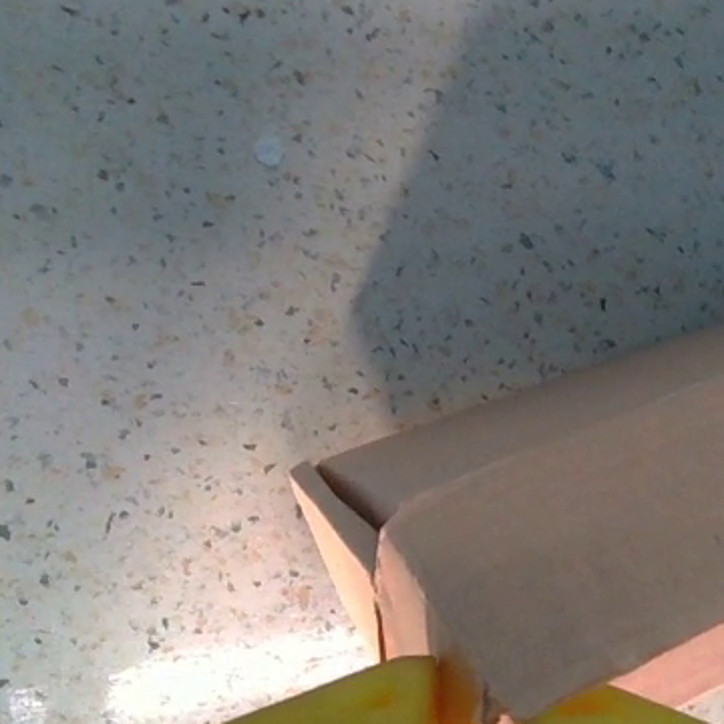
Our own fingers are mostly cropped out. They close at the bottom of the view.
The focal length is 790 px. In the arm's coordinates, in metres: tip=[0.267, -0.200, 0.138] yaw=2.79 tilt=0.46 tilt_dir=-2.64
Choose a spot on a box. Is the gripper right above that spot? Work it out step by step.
Box: at (670, 515)
Going straight down, the gripper lands at: (473, 702)
Offset right in the image ≈ 0.024 m
Offset up in the image ≈ 0.021 m
Image right, in the arm's axes = (cos(yaw), sin(yaw)) = (cos(2.79), sin(2.79)) = (-0.939, 0.344)
Image up, in the arm's axes = (-sin(yaw), cos(yaw)) = (-0.344, -0.939)
Move = offset right × image right + offset up × image up = 0.024 × (-0.939, 0.344) + 0.021 × (-0.344, -0.939) = (-0.030, -0.011) m
Target = tip + move = (0.267, -0.200) + (-0.030, -0.011) = (0.237, -0.211) m
Length of the move = √((-0.030)² + (-0.011)²) = 0.032 m
Lined up (within 0.02 m)? 0.032 ≥ 0.02, so no
